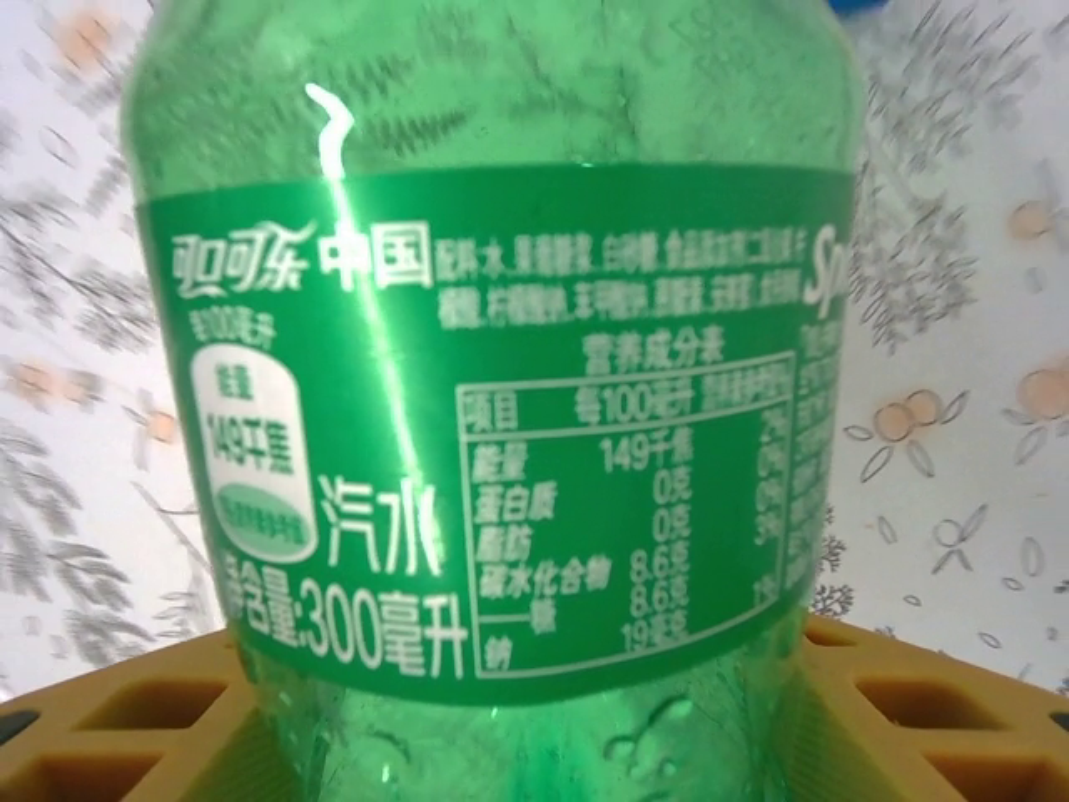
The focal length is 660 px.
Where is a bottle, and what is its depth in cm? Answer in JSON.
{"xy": [495, 259], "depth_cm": 4.9}
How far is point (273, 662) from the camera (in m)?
0.06
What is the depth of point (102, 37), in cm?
18.0
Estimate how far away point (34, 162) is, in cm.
18.4
